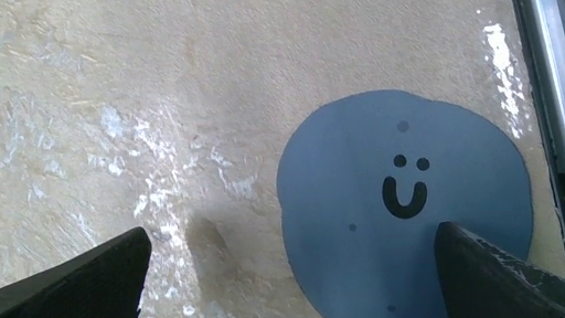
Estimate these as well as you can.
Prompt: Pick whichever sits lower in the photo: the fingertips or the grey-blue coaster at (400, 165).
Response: the fingertips

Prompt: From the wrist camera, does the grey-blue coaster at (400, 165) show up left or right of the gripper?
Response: right

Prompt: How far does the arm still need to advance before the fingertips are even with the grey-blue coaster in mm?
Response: 22 millimetres

